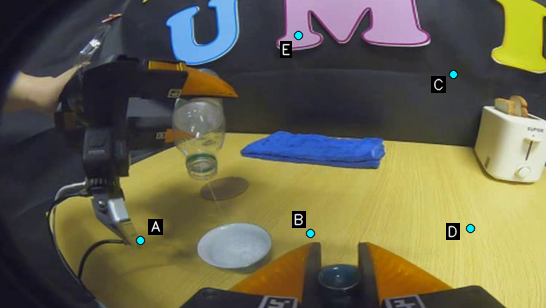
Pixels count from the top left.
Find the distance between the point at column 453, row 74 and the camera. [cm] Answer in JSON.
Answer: {"estimate_cm": 41.9}
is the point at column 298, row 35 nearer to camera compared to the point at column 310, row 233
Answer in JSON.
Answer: {"estimate": false}
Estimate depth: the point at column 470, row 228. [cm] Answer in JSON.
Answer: {"estimate_cm": 24.2}
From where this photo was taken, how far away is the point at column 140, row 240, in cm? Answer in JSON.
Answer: {"estimate_cm": 35.3}
